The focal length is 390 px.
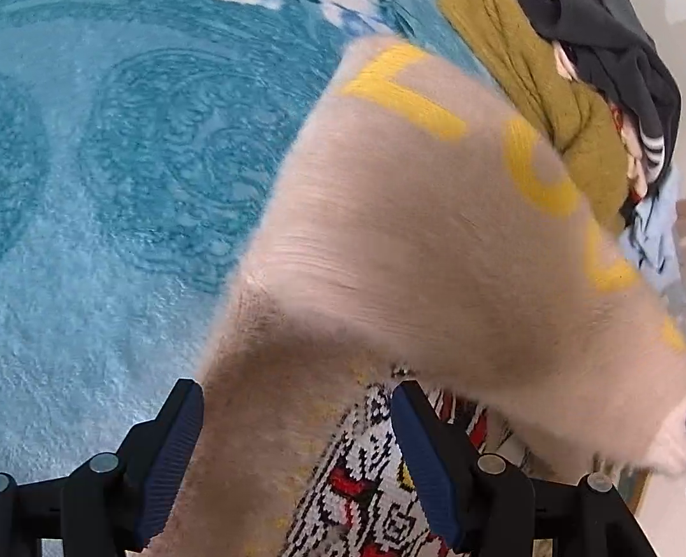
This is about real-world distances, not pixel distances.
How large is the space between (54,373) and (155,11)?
182 millimetres

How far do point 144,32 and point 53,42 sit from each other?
4.7 centimetres

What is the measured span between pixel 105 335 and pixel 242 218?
0.078 metres

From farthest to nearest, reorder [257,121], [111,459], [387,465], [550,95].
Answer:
[550,95]
[257,121]
[387,465]
[111,459]

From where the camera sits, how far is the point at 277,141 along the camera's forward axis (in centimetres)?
18.5

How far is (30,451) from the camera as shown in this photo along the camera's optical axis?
0.328ft

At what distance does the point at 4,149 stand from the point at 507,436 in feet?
0.888

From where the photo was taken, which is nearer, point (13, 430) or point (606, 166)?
point (13, 430)

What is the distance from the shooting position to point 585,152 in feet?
1.100

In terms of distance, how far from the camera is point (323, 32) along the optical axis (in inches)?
8.57

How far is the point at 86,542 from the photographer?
4.4cm

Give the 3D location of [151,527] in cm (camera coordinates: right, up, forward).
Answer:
(-3.7, -5.0, 6.0)

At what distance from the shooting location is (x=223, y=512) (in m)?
0.113

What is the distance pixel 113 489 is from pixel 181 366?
0.282 feet

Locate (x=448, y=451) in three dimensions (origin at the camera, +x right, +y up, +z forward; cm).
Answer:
(2.5, -3.9, 8.1)

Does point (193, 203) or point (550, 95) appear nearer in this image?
point (193, 203)

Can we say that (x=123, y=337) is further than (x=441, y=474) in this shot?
Yes

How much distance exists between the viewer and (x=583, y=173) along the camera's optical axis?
34.5 centimetres

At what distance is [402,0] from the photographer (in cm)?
27.8

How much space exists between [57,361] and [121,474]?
0.079 metres

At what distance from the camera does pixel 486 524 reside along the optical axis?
59 mm

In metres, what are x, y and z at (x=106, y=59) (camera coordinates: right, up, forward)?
(-0.106, 0.103, 0.136)

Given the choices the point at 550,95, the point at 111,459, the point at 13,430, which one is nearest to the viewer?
the point at 111,459
